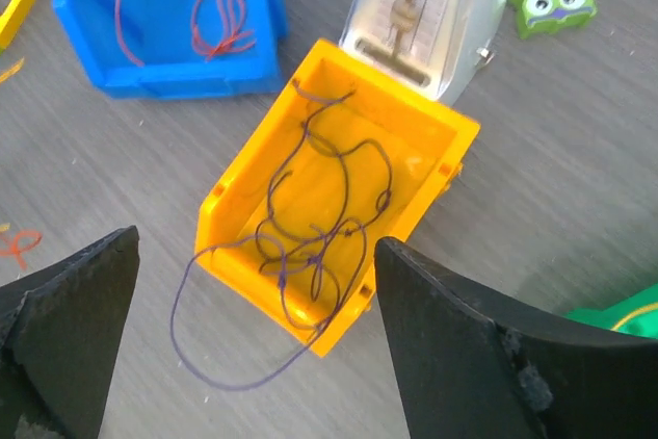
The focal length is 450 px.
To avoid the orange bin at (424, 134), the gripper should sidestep left.
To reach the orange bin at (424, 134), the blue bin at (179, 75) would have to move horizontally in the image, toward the right.
